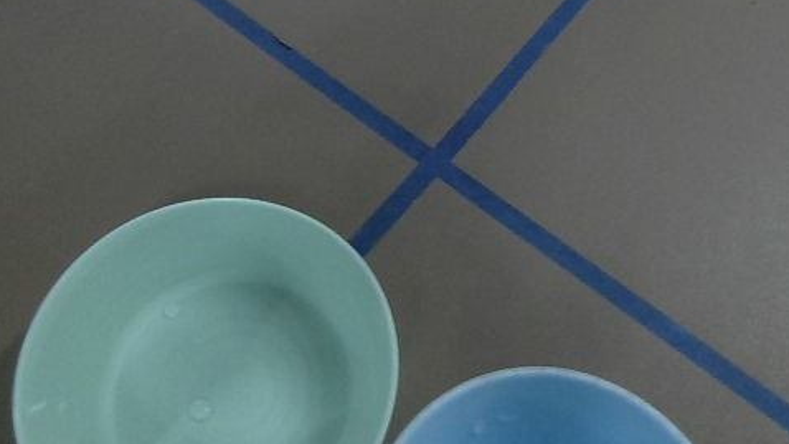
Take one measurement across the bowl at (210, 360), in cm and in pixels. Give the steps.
True size: about 12.1 cm
Edges: (15, 380), (396, 380)
Size in pixels = 396 - 15 = 381 px
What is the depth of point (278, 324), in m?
0.298
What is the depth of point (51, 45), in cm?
35.3
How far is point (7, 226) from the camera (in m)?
0.311
